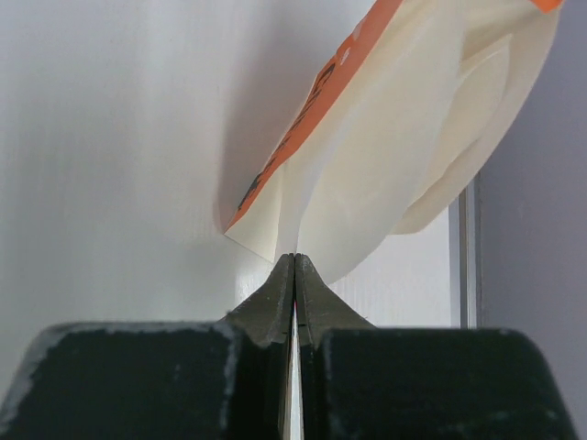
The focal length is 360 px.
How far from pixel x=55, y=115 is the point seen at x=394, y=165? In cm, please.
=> 16.8 cm
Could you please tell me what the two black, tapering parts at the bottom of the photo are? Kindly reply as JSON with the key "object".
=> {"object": "gripper fingers"}
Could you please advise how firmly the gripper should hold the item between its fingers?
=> Please hold it gently but securely, as it looks thin and flexible and could crease or tear if squeezed or pulled hard.
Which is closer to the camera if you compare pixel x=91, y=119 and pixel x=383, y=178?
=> Pixel x=383, y=178
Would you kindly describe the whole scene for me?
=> Two dark gripper fingers reach up from the bottom and meet at the edge of a thin, cream-coloured, paper-like item with an orange strip bearing dark markings. Behind it is a plain, pale grey surface, with a darker grey-purple area on the right.
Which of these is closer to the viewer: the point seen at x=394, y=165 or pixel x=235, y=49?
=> The point seen at x=394, y=165
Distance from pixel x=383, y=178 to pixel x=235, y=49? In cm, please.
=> 12.8 cm
